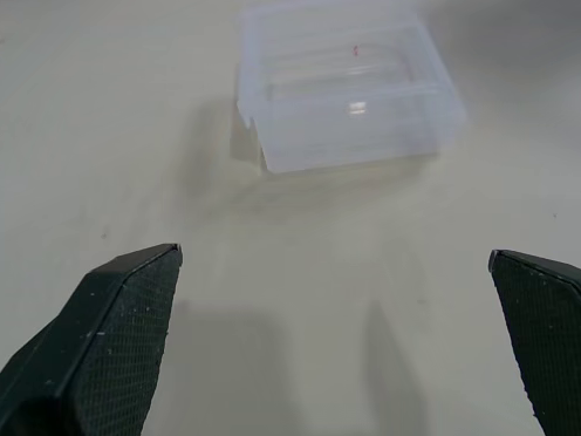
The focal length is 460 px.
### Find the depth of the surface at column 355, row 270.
approx. 19.4 cm

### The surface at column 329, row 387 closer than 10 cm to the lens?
no

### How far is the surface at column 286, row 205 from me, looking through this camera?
approx. 22.5 cm

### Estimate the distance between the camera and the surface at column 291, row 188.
approx. 23.1 cm

